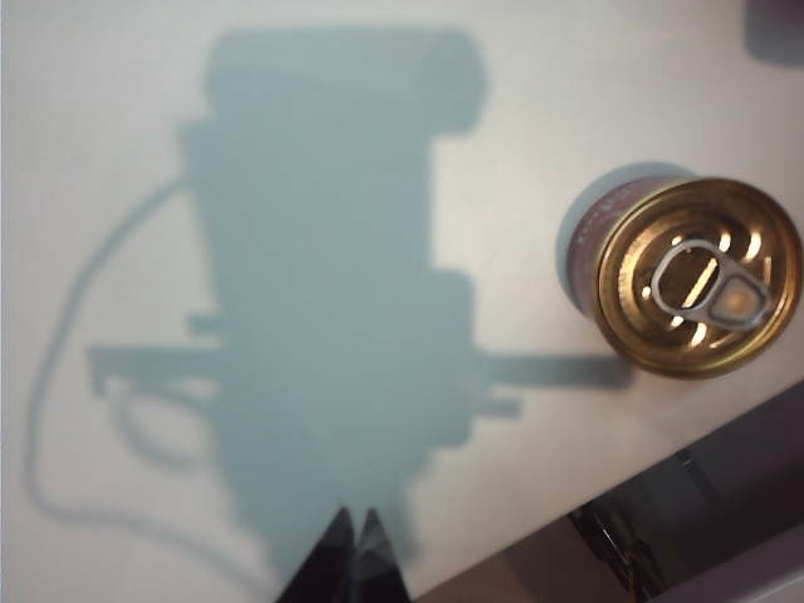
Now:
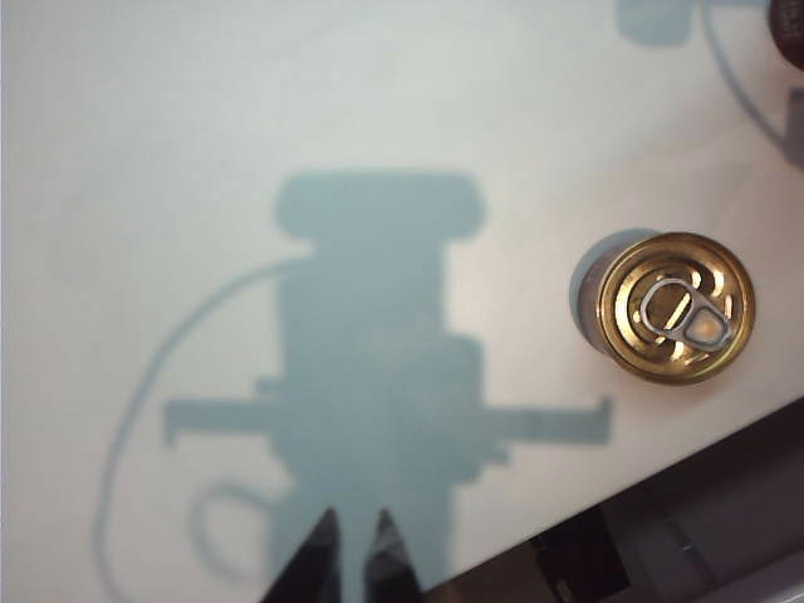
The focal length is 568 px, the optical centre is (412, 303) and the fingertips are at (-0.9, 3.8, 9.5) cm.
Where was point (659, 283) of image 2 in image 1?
[677, 247]
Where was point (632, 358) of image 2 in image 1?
[639, 346]
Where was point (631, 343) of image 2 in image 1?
[638, 327]
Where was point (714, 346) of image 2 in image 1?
[747, 323]
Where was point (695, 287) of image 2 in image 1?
[723, 249]
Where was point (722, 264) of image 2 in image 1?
[763, 218]
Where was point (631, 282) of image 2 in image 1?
[640, 246]
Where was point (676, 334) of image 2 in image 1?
[698, 314]
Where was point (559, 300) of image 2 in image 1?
[544, 261]
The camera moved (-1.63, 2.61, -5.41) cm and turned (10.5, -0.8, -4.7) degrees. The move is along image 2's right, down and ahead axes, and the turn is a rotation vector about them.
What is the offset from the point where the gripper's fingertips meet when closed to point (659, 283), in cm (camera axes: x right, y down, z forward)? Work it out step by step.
Same point in image 1: (677, 247)
Lens distortion: small
With the camera's turn undone = (677, 247) rotated by (-10.5, 0.8, 4.7) degrees = (687, 374)
Parallax in y = 374 - 283 = 91 px
Pixels from centre = 374 - 303 = 71 px
Depth = (focal length * move down - pixels from centre * move ahead) / parallax = (568 * 2.61 - 71 * (-5.41)) / 91 = (1482.48 - (-384.11)) / 91 = 1866.59 / 91 = 20.5 cm
Right of the camera = (x - centre x) * depth / focal length = (659 - 412) * 20.5 / 568 = 8.9 cm
Down from the camera = (y - centre y) * depth / focal length = (283 - 303) * 20.5 / 568 = -0.7 cm
From the fingertips = (right, down, depth) - fingertips = (8.9, -0.7, 20.5) - (-0.9, 3.8, 9.5) = (9.8, -4.5, 11.0) cm
Between the fingers? no
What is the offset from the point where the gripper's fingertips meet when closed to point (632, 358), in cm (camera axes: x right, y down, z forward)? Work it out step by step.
Same point in image 1: (639, 346)
Lens distortion: small
With the camera's turn undone = (639, 346) rotated by (-10.5, 0.8, 4.7) degrees = (647, 474)
Parallax in y = 474 - 358 = 116 px
Pixels from centre = 474 - 303 = 171 px
Depth = (focal length * move down - pixels from centre * move ahead) / parallax = (568 * 2.61 - 171 * (-5.41)) / 116 = (1482.48 - (-925.11)) / 116 = 2407.59 / 116 = 20.8 cm
Right of the camera = (x - centre x) * depth / focal length = (632 - 412) * 20.8 / 568 = 8.1 cm
Down from the camera = (y - centre y) * depth / focal length = (358 - 303) * 20.8 / 568 = 2.0 cm
From the fingertips = (right, down, depth) - fingertips = (8.1, 2.0, 20.8) - (-0.9, 3.8, 9.5) = (9.0, -1.8, 11.3) cm
Between the fingers? no
